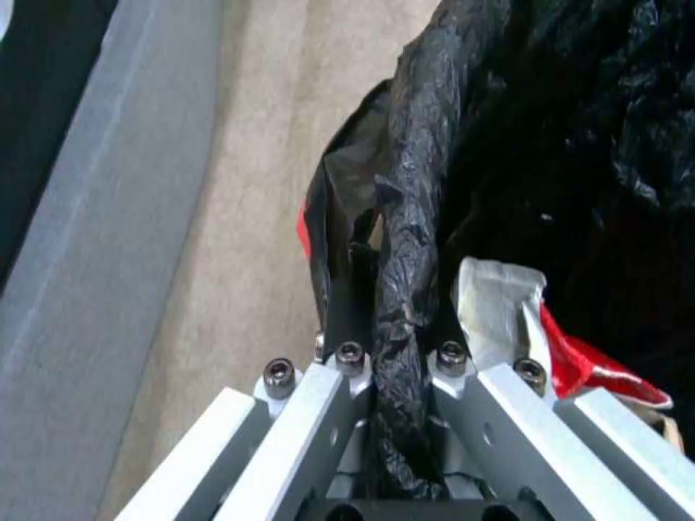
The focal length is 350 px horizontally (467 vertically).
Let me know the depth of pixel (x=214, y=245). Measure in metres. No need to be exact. 0.52 m
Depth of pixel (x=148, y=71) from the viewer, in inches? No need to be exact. 17 in
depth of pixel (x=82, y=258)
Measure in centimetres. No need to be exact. 35 cm
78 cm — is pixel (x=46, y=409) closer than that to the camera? yep
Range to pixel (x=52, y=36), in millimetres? 317 mm
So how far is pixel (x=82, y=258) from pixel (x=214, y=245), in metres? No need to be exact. 0.18 m
